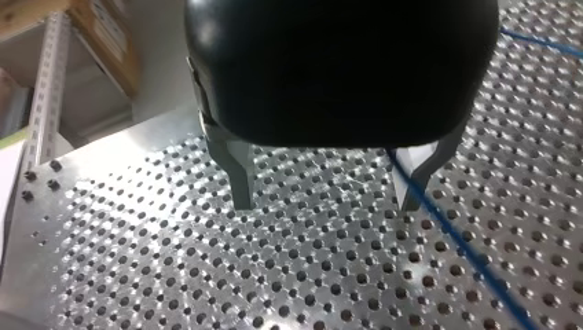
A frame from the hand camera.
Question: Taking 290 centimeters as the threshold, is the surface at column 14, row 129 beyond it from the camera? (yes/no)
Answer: No.

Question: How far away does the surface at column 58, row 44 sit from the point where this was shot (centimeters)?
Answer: The camera is separated from the surface at column 58, row 44 by 117.6 centimeters.

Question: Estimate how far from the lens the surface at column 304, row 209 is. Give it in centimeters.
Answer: The z-distance from the camera to the surface at column 304, row 209 is 34.5 centimeters.

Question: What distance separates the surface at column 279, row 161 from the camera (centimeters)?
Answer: The surface at column 279, row 161 lies at roughly 38.4 centimeters from the camera.

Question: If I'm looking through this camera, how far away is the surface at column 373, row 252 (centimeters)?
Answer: The surface at column 373, row 252 is at a depth of 30.7 centimeters.

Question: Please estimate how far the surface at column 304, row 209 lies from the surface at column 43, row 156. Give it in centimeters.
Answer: Taking depth into account, the surface at column 304, row 209 and the surface at column 43, row 156 are 76.3 centimeters apart.

